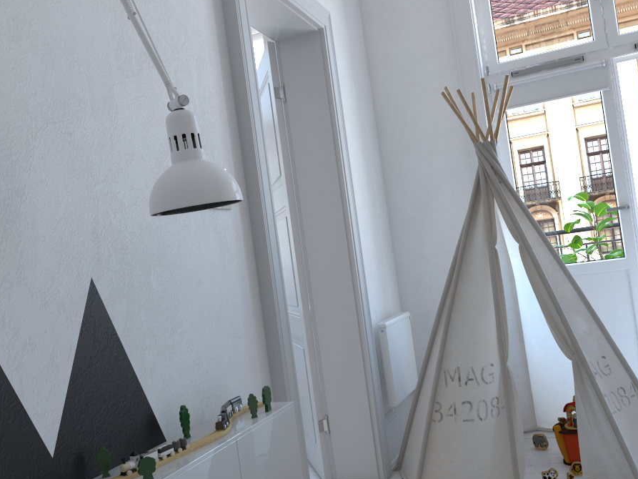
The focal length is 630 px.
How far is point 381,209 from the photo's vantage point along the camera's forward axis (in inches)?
139

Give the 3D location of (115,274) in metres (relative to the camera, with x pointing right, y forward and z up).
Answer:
(-0.47, 1.45, -0.08)

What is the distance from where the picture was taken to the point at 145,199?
159 cm

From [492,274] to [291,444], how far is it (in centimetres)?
118

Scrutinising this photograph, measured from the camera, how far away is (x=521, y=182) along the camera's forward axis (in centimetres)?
348

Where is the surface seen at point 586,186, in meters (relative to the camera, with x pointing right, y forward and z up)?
(1.42, 3.35, 0.28)

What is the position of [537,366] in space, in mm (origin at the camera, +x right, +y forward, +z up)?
(1064, 3066, -617)

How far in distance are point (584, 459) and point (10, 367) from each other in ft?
6.89

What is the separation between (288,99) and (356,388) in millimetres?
1364

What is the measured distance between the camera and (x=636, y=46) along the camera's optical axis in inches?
127

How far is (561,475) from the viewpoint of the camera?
8.56ft

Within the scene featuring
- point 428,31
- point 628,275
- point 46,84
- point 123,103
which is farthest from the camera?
point 428,31

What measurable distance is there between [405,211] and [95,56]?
92.2 inches

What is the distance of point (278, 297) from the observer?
210 centimetres

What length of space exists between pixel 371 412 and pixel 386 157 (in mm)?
1486

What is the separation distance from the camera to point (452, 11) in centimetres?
344

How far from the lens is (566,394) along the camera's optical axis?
3027 millimetres

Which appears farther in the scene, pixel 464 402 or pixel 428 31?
pixel 428 31

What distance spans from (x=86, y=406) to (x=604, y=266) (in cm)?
282

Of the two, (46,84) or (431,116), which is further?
(431,116)

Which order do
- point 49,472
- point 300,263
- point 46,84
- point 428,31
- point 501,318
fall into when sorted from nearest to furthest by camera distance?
point 49,472 → point 46,84 → point 501,318 → point 300,263 → point 428,31

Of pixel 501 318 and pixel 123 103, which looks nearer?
pixel 123 103

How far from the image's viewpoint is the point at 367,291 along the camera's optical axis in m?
2.94
